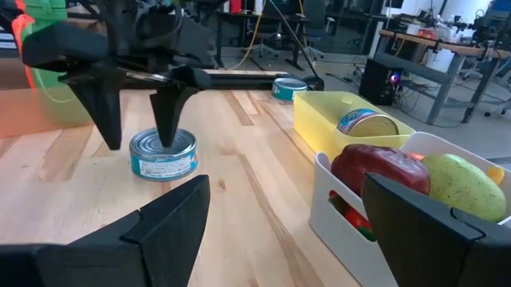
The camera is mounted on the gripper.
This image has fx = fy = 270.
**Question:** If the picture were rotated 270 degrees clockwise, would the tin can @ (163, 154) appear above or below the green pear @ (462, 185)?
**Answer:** below

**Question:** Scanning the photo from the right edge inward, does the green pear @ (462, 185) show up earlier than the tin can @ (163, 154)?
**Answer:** yes

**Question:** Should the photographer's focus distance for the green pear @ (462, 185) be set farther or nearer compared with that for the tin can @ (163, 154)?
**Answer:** nearer

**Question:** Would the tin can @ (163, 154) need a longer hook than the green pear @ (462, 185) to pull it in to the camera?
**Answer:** yes

